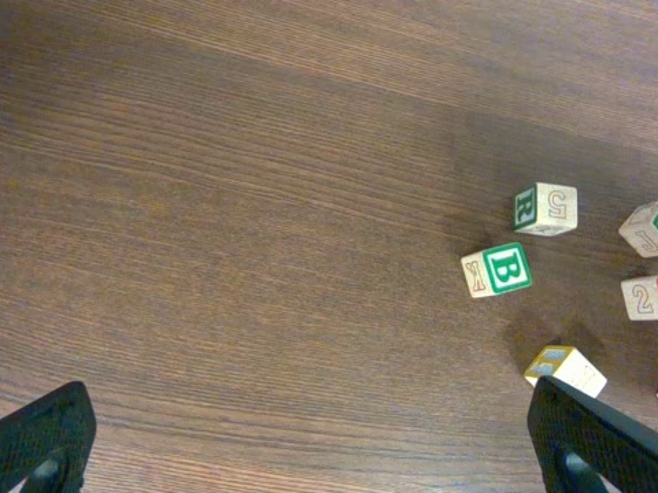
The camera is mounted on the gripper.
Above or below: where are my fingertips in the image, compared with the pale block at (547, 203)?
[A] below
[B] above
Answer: A
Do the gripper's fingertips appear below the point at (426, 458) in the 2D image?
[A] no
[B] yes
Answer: A
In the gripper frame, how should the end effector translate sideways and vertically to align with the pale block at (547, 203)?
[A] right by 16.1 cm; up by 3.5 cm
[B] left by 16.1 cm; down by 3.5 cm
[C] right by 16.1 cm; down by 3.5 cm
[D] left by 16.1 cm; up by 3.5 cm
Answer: C
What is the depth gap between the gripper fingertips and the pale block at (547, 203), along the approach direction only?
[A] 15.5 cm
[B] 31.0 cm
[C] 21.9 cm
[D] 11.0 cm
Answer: C
